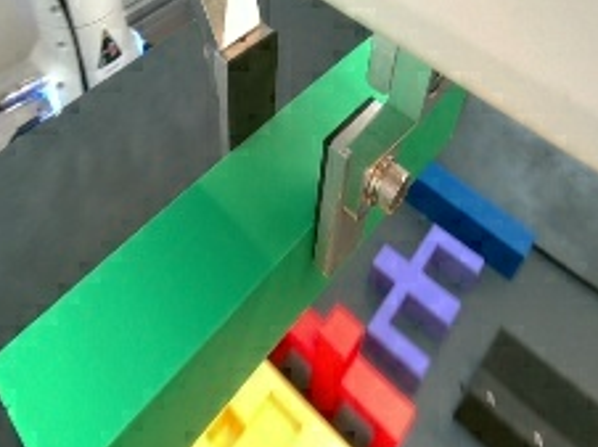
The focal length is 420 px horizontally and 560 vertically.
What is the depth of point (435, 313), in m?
0.455
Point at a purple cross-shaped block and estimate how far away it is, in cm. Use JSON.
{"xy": [411, 294], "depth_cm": 46.7}
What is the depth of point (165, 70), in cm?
45.8
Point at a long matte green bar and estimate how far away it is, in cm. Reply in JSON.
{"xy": [112, 384], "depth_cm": 11.6}
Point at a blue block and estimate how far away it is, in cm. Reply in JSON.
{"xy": [504, 242], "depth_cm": 49.6}
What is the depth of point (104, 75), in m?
0.548
